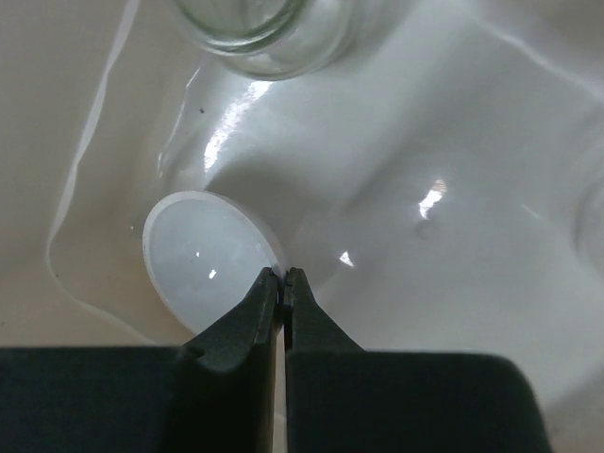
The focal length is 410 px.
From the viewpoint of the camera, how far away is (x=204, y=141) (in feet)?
0.58

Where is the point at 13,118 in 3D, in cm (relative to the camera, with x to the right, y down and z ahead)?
(-7.5, -2.8, 10.5)

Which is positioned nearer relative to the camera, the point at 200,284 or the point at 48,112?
the point at 48,112

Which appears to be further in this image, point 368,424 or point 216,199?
point 216,199

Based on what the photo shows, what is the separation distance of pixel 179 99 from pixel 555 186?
15.8 cm

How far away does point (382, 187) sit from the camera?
170mm

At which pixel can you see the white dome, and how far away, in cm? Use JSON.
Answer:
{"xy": [202, 250], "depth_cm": 16.2}

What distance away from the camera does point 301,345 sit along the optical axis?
0.08 m

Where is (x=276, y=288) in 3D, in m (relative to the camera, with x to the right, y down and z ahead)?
(-0.008, 0.018, 0.118)

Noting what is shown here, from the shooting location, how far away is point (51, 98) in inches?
4.52

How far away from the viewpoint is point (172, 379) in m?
0.03

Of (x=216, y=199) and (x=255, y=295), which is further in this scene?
(x=216, y=199)

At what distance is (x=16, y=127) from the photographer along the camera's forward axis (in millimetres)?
107

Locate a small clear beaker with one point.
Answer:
[259,24]

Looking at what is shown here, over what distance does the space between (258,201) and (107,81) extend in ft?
0.25

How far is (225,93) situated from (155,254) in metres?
0.07

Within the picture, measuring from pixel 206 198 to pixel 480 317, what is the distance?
133 mm

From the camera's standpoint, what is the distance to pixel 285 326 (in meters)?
0.09

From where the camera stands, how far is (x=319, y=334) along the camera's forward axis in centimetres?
8.5
